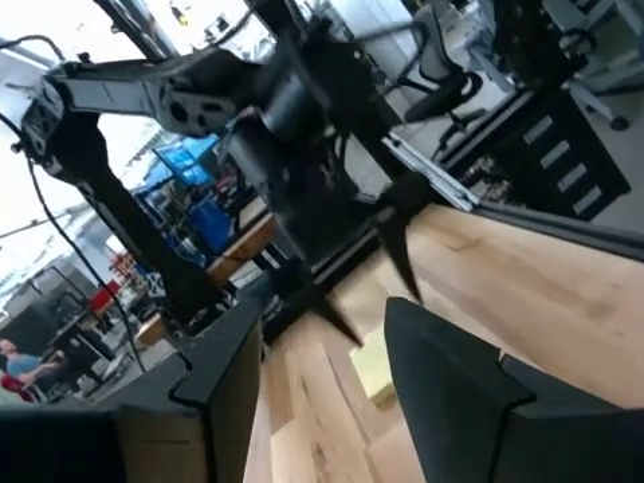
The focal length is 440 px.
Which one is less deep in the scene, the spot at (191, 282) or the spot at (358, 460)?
spot at (358, 460)
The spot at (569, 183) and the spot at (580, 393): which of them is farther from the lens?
spot at (569, 183)
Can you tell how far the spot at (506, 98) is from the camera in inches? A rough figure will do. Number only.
26
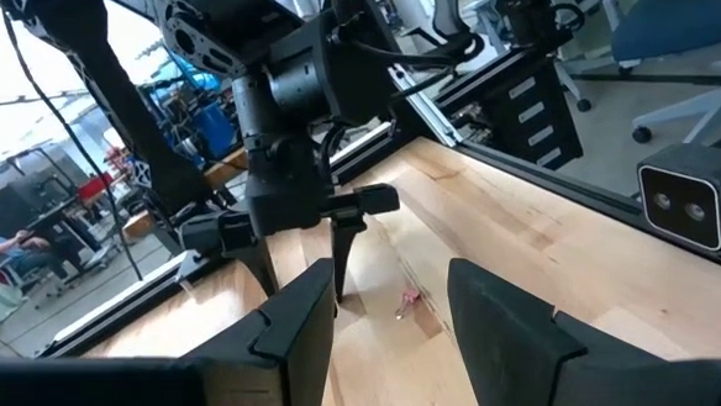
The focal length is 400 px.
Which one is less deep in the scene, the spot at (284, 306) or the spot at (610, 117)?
spot at (284, 306)
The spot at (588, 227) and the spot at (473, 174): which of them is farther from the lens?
spot at (473, 174)
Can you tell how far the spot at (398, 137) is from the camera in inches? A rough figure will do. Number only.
24
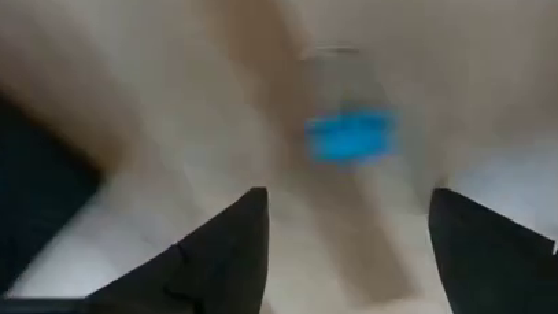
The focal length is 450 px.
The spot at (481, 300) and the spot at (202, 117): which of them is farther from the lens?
spot at (202, 117)
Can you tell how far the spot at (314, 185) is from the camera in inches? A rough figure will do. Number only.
5
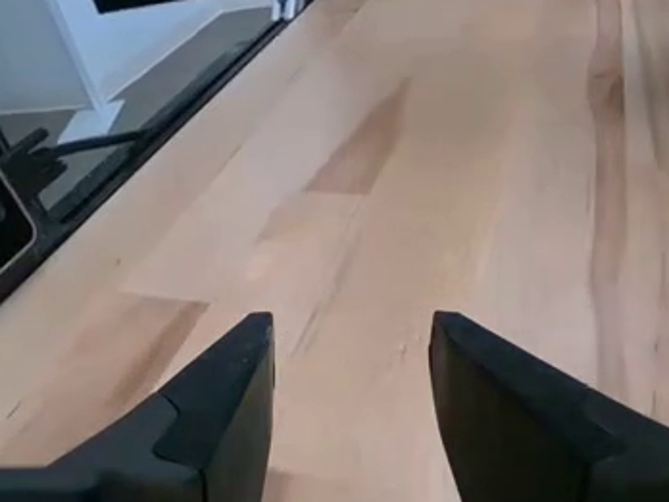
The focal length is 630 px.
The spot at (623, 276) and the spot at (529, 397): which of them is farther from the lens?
spot at (623, 276)
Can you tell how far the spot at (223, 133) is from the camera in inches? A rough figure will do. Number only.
13
